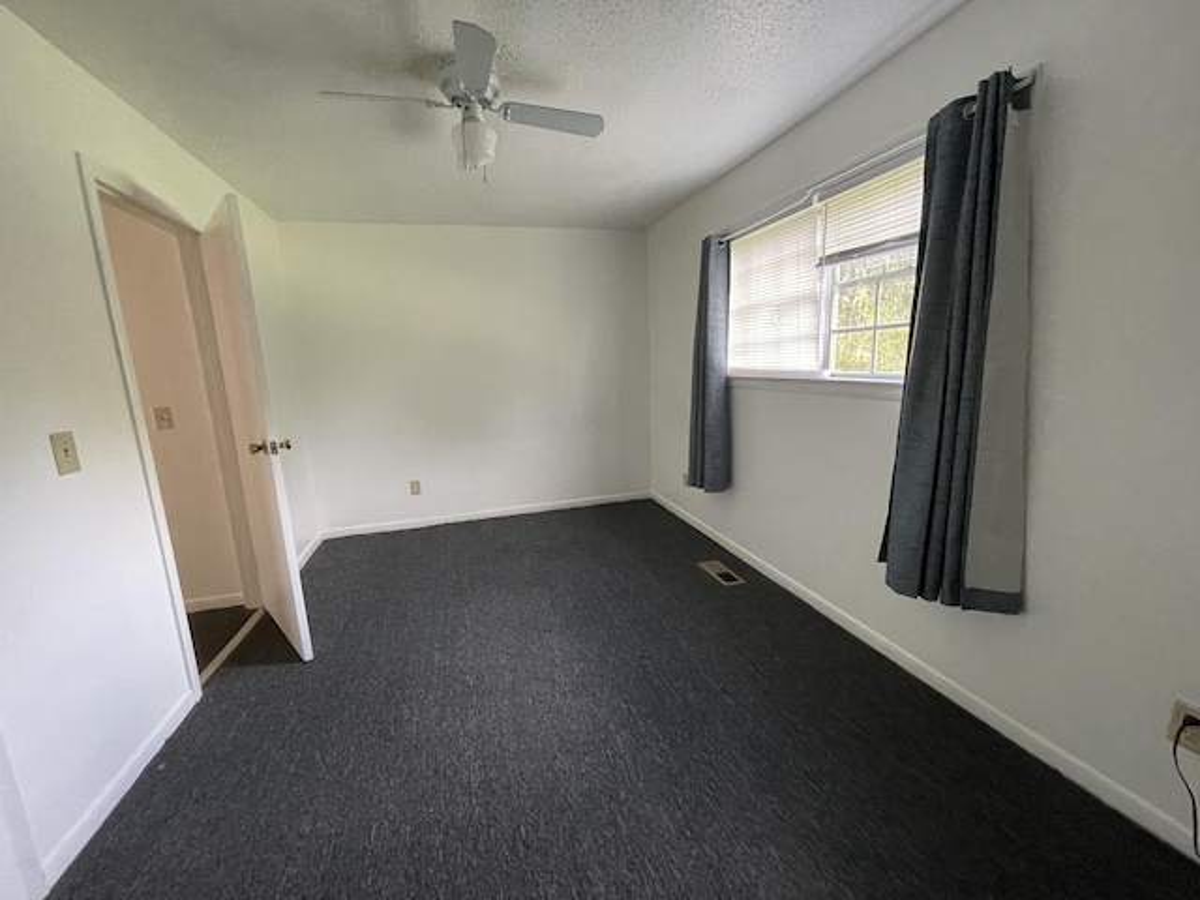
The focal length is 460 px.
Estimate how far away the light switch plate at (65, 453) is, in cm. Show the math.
Edges: (59, 432), (70, 474)
Real size ≈ 12.4 cm
Size in the image = sqrt((70 - 59)^2 + (474 - 432)^2) = 43 px
Distance = focal length * real size / size in the image = 460 * 12.4 / 43 = 132.7 cm
